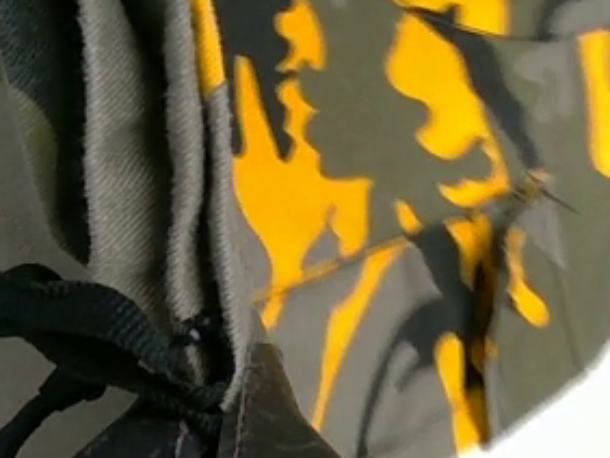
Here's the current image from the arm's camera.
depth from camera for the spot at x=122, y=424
10.0 cm
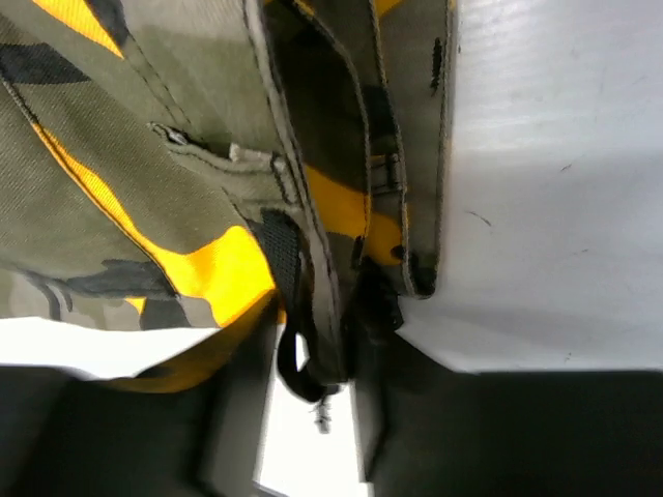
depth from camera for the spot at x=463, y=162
11.5 cm
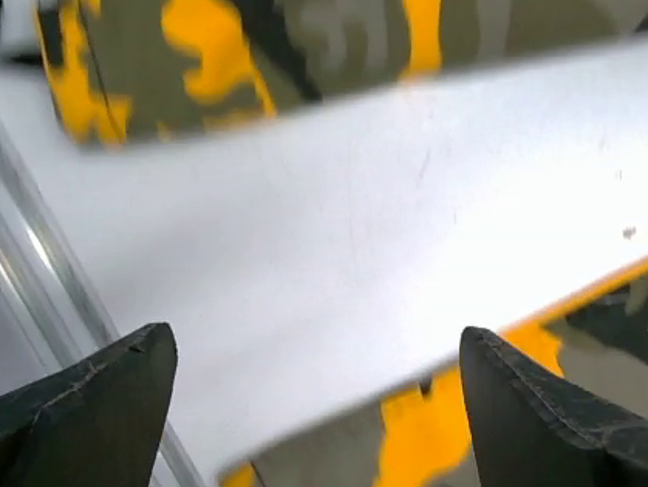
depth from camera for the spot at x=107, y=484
10.9 cm
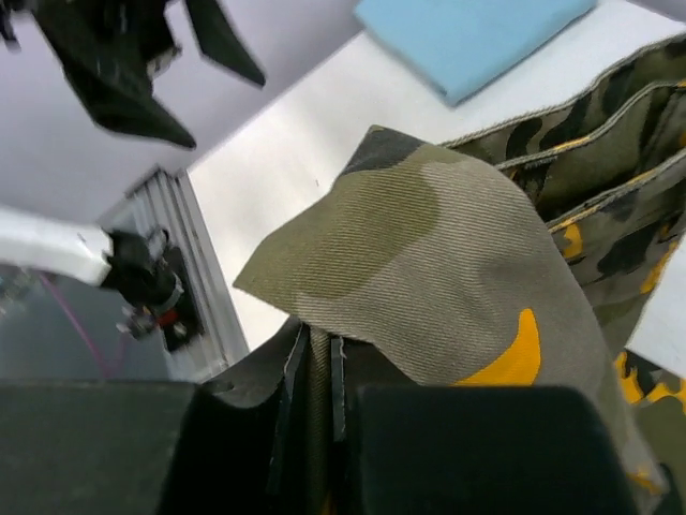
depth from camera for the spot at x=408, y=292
10.8 cm
